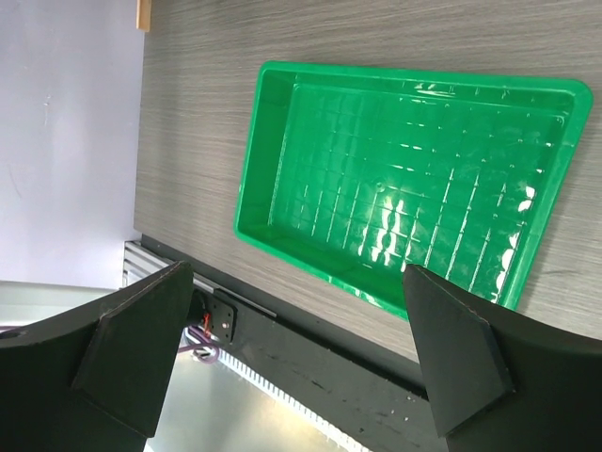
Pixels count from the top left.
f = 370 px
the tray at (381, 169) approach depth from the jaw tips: 26 centimeters
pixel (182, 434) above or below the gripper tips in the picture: below
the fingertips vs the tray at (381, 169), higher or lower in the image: lower
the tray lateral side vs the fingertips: right
